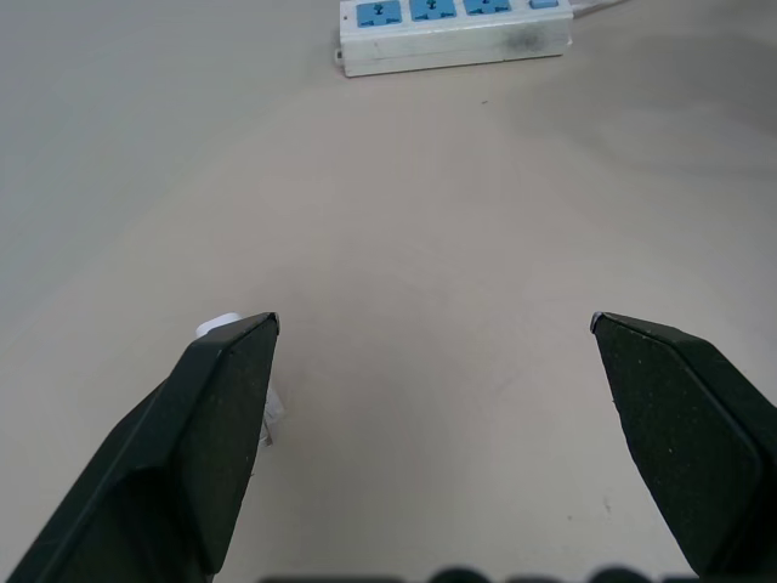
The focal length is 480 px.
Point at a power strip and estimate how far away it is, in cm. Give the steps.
Location: (392, 35)
Opposite edges: (340, 38), (570, 38)
Apparent size = 570 - 340 = 230 px
Actual size: about 16.3 cm
Depth = focal length * actual size / apparent size = 480 * 16.3 / 230 = 34.0 cm
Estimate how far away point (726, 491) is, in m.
0.063
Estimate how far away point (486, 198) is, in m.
0.279
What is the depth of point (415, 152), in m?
0.302
